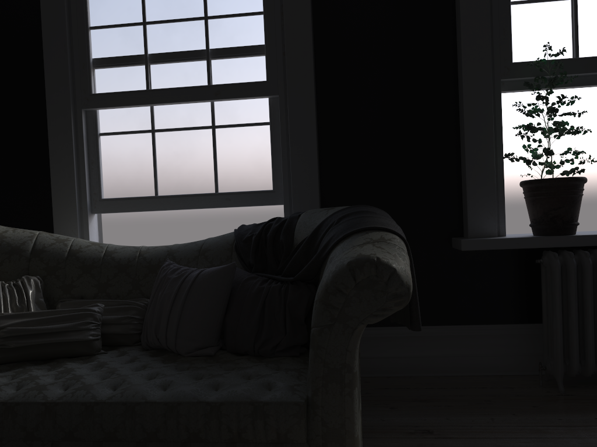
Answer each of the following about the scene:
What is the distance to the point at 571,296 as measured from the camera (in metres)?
2.99

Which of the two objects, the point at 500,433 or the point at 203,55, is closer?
the point at 500,433

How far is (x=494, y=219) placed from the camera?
325cm

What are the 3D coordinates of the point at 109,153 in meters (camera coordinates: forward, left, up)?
(3.62, 1.32, 0.56)

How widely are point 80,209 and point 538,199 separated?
299cm

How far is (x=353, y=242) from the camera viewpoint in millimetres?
2092

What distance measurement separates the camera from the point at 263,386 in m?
2.01

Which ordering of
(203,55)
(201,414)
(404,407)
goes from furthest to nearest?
(203,55)
(404,407)
(201,414)

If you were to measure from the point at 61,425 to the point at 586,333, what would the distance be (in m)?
2.78

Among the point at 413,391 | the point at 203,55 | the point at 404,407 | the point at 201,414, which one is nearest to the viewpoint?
the point at 201,414

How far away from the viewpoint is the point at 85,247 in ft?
10.1

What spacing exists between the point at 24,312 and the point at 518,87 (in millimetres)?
3146

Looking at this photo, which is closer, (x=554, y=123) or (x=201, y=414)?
(x=201, y=414)

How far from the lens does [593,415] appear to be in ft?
8.74

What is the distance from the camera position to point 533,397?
116 inches

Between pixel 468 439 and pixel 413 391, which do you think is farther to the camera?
pixel 413 391

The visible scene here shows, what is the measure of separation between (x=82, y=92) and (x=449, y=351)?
119 inches

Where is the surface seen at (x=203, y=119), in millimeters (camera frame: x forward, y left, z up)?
(3537, 648, 783)

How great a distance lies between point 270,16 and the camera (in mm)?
3384

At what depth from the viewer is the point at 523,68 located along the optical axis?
3229mm

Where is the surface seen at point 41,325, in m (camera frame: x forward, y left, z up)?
(2.53, 1.26, -0.45)

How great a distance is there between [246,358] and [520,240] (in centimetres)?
180

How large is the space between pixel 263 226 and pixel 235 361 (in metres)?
0.82
